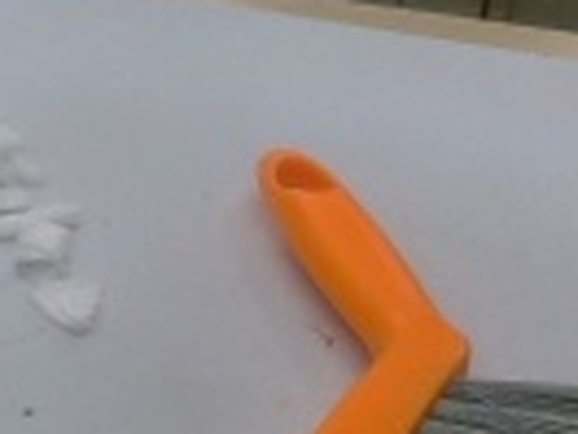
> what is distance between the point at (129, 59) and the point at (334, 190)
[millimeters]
160 millimeters
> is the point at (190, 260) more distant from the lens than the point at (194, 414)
Yes
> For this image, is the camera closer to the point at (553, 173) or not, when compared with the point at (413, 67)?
Yes
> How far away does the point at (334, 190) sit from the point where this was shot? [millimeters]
274 millimeters
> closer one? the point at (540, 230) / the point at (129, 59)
The point at (540, 230)
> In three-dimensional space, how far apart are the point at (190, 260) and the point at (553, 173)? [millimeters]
133 millimeters
